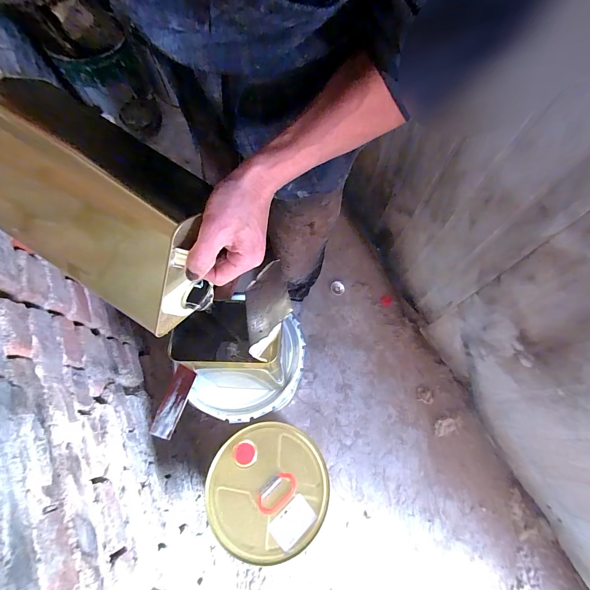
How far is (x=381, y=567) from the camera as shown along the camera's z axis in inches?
33.71

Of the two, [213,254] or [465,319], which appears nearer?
[213,254]

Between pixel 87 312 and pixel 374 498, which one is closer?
pixel 87 312

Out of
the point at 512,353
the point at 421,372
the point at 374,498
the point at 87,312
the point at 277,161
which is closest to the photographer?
the point at 277,161

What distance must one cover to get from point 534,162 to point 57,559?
93.7 cm

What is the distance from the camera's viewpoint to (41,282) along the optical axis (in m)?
0.682

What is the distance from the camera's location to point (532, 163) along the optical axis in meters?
0.514

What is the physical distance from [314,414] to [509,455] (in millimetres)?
596

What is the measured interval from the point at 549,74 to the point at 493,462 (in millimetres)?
988

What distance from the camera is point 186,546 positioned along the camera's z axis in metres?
0.737

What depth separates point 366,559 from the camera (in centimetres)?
86.2

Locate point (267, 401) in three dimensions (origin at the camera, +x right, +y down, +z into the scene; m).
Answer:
(-0.057, 0.239, 0.691)

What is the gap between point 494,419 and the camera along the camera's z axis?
2.731 ft

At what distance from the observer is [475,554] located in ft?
2.782

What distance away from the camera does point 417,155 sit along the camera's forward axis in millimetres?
768

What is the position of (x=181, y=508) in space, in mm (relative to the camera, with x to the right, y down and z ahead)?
(-286, 549, 795)

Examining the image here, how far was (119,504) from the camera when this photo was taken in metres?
0.588

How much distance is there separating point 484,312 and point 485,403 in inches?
11.55

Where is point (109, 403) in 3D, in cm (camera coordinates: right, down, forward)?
(-41.6, 24.8, 71.6)

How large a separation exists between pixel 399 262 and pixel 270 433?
652 millimetres

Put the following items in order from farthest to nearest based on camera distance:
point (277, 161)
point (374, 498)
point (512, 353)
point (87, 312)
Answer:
point (374, 498), point (87, 312), point (512, 353), point (277, 161)

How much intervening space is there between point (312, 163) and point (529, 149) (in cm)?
44.9
